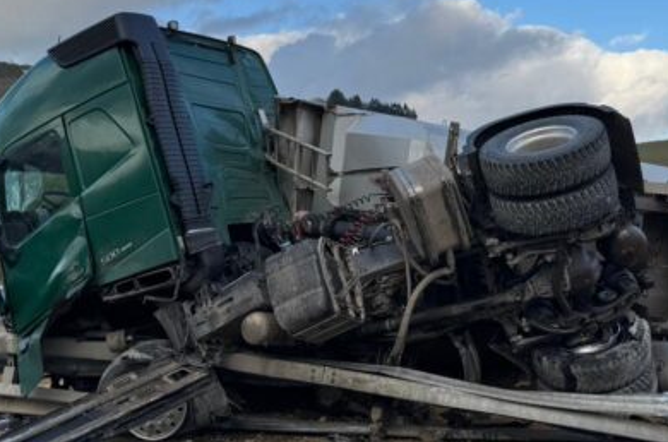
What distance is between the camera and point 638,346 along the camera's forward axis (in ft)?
17.9

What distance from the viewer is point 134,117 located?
240 inches

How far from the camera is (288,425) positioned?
6.02 metres

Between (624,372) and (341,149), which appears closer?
(624,372)

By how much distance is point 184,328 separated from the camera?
6.10m

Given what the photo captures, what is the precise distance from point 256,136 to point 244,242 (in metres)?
0.87

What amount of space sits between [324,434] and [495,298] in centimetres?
137

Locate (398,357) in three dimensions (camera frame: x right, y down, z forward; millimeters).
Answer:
(386, 809, 5758)

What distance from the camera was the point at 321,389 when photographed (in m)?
6.23

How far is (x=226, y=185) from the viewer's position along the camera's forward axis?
669 cm

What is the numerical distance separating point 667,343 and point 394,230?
2.03m

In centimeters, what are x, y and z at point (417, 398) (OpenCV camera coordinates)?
(47, 100, 546)

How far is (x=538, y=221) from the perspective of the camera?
509cm

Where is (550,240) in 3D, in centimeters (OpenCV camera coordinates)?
(118, 11, 519)

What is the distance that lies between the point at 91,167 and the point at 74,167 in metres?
0.13

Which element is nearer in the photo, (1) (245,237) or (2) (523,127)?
(2) (523,127)

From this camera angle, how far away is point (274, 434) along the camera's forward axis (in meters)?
6.13

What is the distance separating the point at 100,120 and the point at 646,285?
3.50 metres

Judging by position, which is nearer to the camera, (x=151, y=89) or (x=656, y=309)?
(x=151, y=89)

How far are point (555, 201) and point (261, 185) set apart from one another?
8.66ft

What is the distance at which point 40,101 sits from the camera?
6.50m
